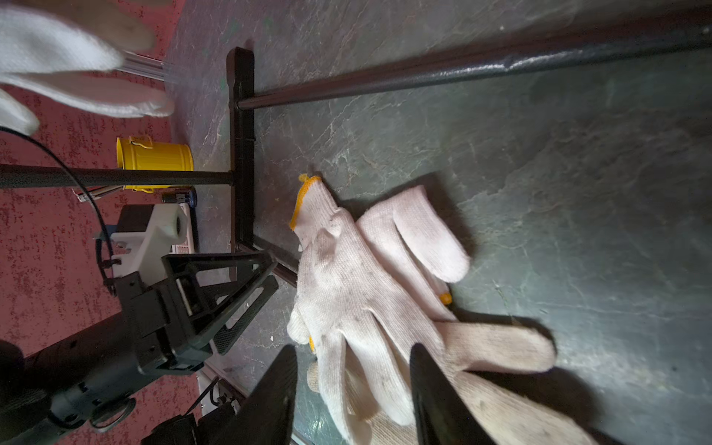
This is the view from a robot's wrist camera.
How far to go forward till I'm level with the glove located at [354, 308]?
6.7 cm

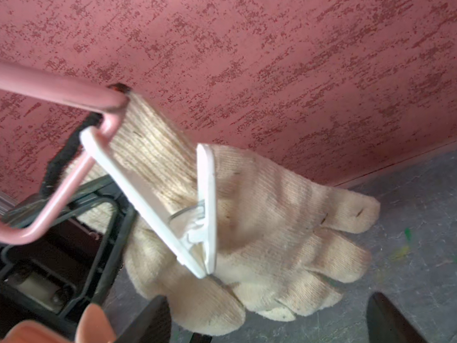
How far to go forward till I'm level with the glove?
6.7 cm

